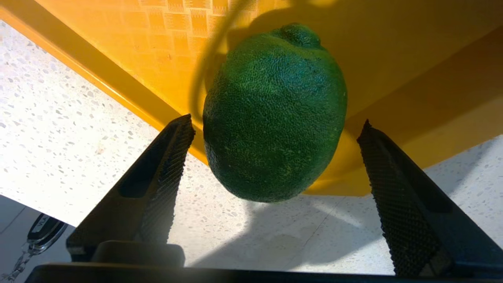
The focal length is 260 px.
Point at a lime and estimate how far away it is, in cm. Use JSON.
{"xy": [274, 114], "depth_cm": 8.7}
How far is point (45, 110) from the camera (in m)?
0.165
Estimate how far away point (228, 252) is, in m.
0.270
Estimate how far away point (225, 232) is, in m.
0.245
